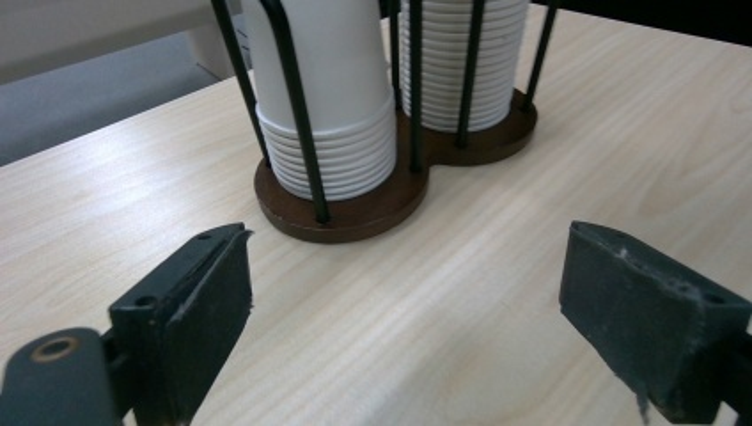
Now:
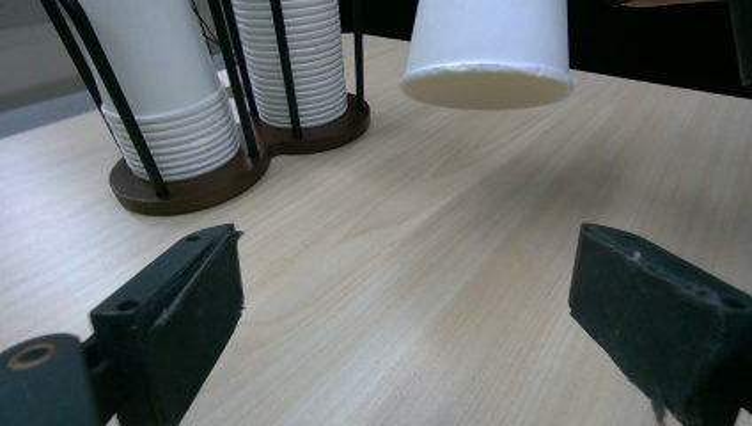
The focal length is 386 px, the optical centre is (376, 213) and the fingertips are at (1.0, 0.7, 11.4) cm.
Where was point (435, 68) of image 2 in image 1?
out of view
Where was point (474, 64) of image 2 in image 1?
out of view
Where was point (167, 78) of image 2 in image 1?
[348, 89]
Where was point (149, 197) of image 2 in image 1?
[309, 223]
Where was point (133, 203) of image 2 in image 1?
[292, 228]
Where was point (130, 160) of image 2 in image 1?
[282, 173]
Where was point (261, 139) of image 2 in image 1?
[423, 149]
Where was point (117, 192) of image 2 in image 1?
[269, 211]
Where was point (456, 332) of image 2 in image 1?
out of view
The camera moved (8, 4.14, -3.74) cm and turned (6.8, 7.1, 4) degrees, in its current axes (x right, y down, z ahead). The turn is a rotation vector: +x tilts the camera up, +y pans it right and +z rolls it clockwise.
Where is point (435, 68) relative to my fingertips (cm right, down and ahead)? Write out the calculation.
Same point in image 1: out of view, so can't triangulate
Depth ≈ 15.9 cm
Right of the camera = (x - centre x) * depth / focal length = (435 - 376) * 15.9 / 386 = 2.4 cm
Down from the camera = (y - centre y) * depth / focal length = (68 - 213) * 15.9 / 386 = -6.0 cm
From the fingertips = (right, down, depth) - fingertips = (2.4, -6.0, 15.9) - (1.0, 0.7, 11.4) = (1.4, -6.7, 4.5) cm
Between the fingers? no
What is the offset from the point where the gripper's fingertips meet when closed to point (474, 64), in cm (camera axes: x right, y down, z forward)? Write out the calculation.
Same point in image 1: out of view, so can't triangulate
Depth ≈ 15.2 cm
Right of the camera = (x - centre x) * depth / focal length = (474 - 376) * 15.2 / 386 = 3.9 cm
Down from the camera = (y - centre y) * depth / focal length = (64 - 213) * 15.2 / 386 = -5.9 cm
From the fingertips = (right, down, depth) - fingertips = (3.9, -5.9, 15.2) - (1.0, 0.7, 11.4) = (2.9, -6.6, 3.8) cm
Between the fingers? no
